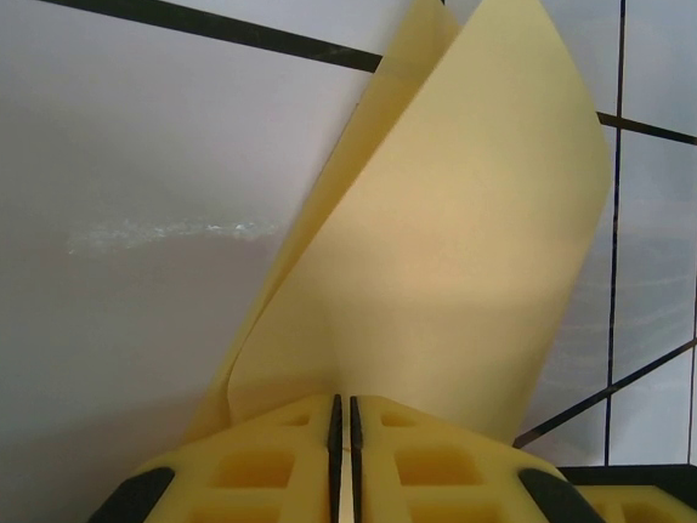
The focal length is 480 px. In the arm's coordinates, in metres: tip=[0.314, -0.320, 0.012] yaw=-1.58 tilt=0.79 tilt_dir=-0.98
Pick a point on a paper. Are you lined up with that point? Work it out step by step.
Paper: at (438, 253)
Going straight down, the gripper lands at: (332, 410)
Gap right in the image ≈ 0.031 m
Gap up in the image ≈ 0.030 m
Image right, in the arm's axes = (cos(yaw), sin(yaw)) = (cos(-1.58), sin(-1.58)) = (-0.009, -1.000)
Image up, in the arm's axes = (-sin(yaw), cos(yaw)) = (1.000, -0.009)
Move = gap right × image right + gap up × image up = 0.031 × (-0.009, -1.000) + 0.030 × (1.000, -0.009) = (0.030, -0.031) m
Target = tip + move = (0.314, -0.320) + (0.030, -0.031) = (0.344, -0.351) m
Length of the move = √(0.030² + (-0.031)²) = 0.043 m
Lined up (within 0.02 m)? 0.043 ≥ 0.02, so no
